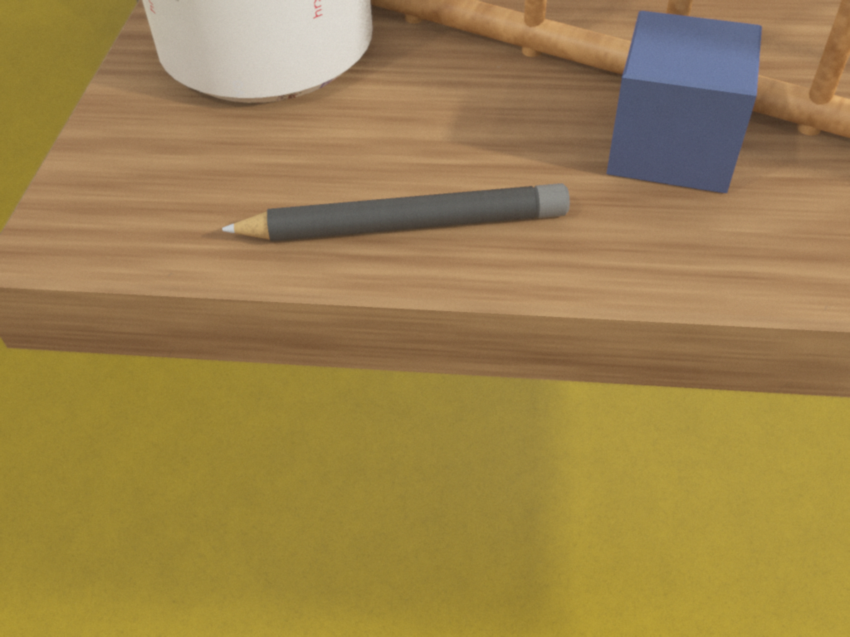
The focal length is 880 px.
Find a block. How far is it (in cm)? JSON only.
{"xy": [685, 100], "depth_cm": 22.7}
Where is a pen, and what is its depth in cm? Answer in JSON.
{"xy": [406, 213], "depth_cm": 23.3}
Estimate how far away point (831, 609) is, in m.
1.014
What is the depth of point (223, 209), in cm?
24.7
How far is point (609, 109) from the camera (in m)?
0.273
